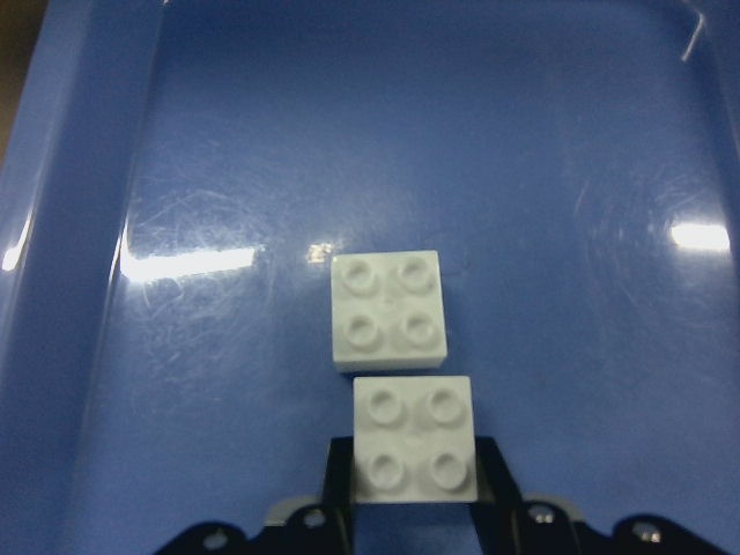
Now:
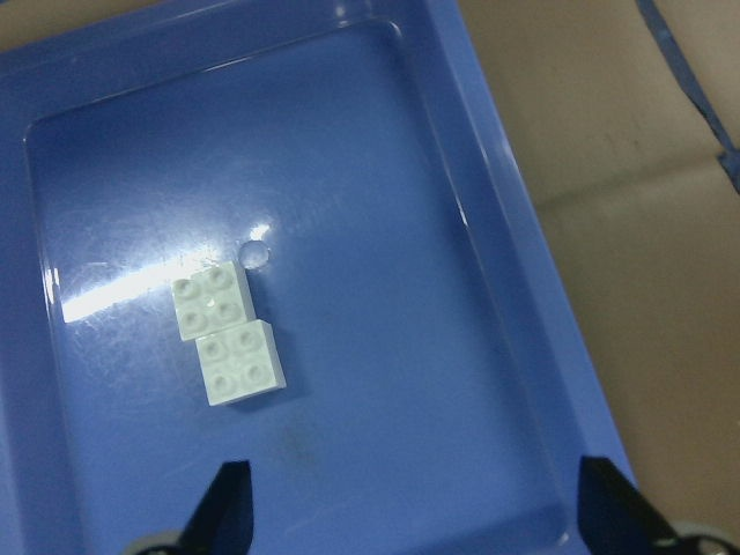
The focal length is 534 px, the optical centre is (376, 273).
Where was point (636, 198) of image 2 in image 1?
out of view
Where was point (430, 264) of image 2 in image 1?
[718, 349]
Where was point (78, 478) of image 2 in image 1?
[73, 515]
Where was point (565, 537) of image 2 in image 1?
out of view
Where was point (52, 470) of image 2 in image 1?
[39, 490]
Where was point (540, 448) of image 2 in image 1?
out of view
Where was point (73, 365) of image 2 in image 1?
[127, 330]
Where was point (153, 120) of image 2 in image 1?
[348, 33]
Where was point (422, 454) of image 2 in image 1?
out of view
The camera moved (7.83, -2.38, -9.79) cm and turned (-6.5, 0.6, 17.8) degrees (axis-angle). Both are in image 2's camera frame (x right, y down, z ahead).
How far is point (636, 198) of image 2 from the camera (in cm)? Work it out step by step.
Match in image 1: out of view, so can't triangulate
Estimated depth: about 26.9 cm
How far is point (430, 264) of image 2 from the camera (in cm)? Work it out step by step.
Match in image 1: (718, 349)
Lens distortion: small
With the camera's turn undone = (718, 349) rotated by (6.5, -0.6, -17.8) degrees = (708, 182)
Parallax in x = 708 - 430 = 278 px
Pixels from centre = 708 - 376 = 332 px
Depth = (focal length * move right - pixels from centre * move ahead) / parallax = (534 * 7.83 - 332 * (-9.79)) / 278 = (4181.22 - (-3250.28)) / 278 = 7431.5 / 278 = 26.7 cm
